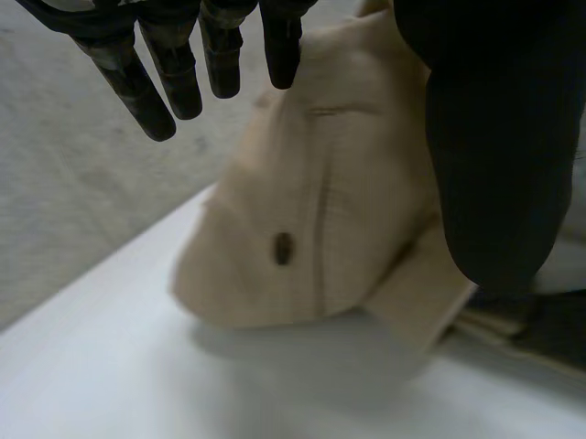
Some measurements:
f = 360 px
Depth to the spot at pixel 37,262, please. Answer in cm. 50.0 centimeters
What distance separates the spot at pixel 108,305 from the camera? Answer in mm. 351 millimeters
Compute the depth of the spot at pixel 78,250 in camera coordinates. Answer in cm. 53.5 centimeters
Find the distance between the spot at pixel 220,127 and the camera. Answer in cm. 68.8 centimeters
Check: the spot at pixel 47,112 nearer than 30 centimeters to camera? Nope
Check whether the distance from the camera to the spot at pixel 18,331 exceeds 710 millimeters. Nope
